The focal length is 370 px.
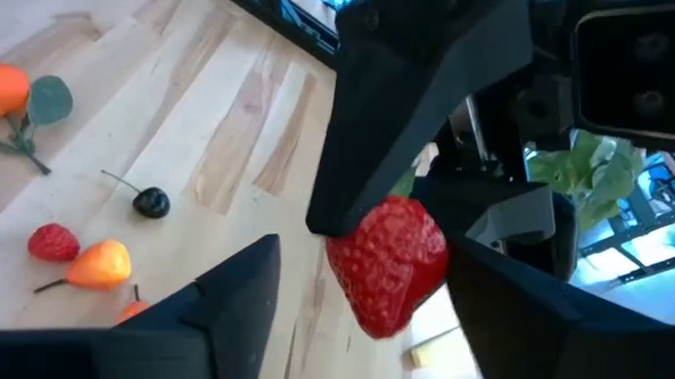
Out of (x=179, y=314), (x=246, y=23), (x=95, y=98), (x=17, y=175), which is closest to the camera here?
(x=179, y=314)

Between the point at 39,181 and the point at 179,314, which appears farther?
the point at 39,181

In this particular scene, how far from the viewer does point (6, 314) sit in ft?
0.690

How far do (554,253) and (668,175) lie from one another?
379.0 cm

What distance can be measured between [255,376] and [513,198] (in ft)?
0.320

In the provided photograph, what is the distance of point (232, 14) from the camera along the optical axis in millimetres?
503

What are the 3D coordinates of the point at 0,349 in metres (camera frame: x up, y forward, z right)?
(-0.015, 0.035, -0.032)

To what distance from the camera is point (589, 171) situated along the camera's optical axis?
41.3cm

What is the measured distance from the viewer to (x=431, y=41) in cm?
10.3

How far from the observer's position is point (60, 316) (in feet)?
0.735

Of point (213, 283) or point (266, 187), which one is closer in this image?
point (213, 283)

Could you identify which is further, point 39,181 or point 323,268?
point 323,268

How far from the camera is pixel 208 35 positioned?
1.470ft

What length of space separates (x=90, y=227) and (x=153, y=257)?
1.86 inches

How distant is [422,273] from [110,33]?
1.337 ft

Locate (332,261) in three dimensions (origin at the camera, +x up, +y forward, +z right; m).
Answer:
(-0.017, 0.089, -0.001)

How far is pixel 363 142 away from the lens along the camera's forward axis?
95 mm

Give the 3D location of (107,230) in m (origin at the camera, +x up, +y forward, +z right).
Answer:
(-0.030, 0.266, -0.167)

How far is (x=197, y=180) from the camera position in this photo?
0.332m

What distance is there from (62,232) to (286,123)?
264 millimetres

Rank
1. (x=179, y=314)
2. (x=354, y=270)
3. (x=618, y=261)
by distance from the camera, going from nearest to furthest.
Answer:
(x=179, y=314) < (x=354, y=270) < (x=618, y=261)

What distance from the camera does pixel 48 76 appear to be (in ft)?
0.896

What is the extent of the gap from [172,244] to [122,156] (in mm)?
86
